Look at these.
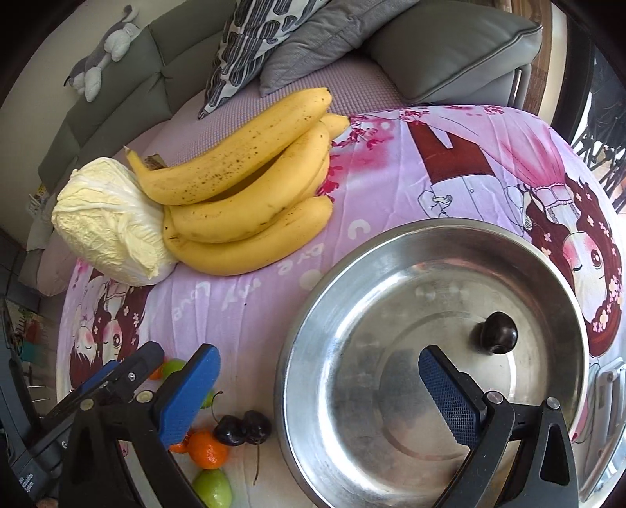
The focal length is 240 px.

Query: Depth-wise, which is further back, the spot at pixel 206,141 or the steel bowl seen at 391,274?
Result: The spot at pixel 206,141.
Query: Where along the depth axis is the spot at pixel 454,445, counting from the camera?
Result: About 4.8 inches.
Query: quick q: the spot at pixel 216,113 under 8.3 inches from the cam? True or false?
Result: False.
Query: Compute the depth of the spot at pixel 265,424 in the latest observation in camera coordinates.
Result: About 6.0 inches.
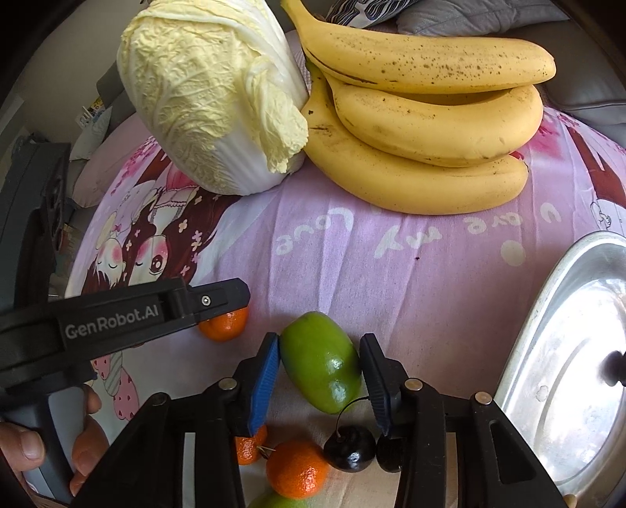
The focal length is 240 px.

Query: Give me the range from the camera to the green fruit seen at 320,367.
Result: About 4.0 inches.
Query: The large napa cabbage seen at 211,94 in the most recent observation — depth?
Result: About 3.2 inches.
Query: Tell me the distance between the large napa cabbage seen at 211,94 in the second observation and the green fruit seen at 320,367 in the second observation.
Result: About 5.5 inches.
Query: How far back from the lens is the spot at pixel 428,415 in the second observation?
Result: About 2.3 inches.
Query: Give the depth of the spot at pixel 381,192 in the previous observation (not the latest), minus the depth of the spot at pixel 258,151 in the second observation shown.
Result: 3.4 inches.
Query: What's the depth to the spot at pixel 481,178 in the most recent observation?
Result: About 4.6 inches.
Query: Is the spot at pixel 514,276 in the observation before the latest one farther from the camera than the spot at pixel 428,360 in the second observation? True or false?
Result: True.
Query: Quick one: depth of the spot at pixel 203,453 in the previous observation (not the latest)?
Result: About 5.5 inches.
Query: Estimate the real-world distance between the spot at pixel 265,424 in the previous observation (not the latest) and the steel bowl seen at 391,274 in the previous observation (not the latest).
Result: About 5.8 inches.
